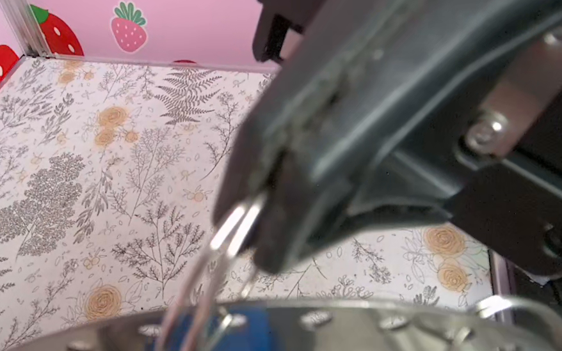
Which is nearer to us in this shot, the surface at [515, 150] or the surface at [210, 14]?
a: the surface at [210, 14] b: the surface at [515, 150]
b: the surface at [515, 150]
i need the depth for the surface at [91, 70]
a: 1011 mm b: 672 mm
b: 672 mm
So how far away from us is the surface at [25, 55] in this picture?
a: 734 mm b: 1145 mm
a: 734 mm
